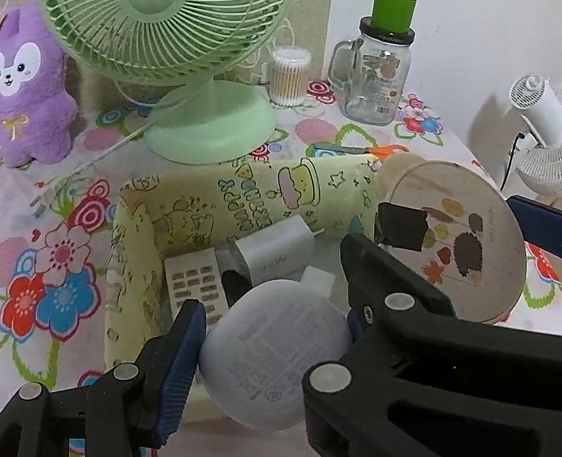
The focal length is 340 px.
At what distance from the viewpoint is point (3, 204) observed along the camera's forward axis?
1.050 ft

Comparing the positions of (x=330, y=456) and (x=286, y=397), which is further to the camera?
(x=286, y=397)

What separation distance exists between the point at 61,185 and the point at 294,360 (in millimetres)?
377

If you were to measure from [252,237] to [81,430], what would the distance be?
0.197m

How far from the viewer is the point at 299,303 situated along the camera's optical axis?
4.15 inches

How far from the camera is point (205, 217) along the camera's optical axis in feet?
0.840

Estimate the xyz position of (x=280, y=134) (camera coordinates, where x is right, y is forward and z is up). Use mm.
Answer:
(0, 415, 120)

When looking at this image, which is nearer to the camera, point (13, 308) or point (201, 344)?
point (201, 344)

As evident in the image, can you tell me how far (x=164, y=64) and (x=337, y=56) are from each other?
10.09 inches

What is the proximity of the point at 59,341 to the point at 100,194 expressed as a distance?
174 mm

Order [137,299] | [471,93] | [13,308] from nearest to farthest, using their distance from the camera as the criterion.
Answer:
1. [137,299]
2. [13,308]
3. [471,93]

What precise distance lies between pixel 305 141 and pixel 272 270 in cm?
21.1

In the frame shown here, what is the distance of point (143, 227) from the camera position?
0.234m

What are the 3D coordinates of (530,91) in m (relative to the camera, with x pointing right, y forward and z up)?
(0.502, 0.492, 0.269)

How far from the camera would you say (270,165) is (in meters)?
0.238

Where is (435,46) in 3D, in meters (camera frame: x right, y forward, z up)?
(0.296, 0.520, 0.342)

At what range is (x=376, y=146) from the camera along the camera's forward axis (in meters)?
0.416

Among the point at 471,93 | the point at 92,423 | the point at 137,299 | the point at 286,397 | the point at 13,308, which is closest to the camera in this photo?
the point at 92,423

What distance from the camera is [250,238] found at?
0.252m

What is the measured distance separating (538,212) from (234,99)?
1.273 feet

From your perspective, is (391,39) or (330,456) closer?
(330,456)

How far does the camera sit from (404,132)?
44.3 centimetres

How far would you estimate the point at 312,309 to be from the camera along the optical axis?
10.5 cm
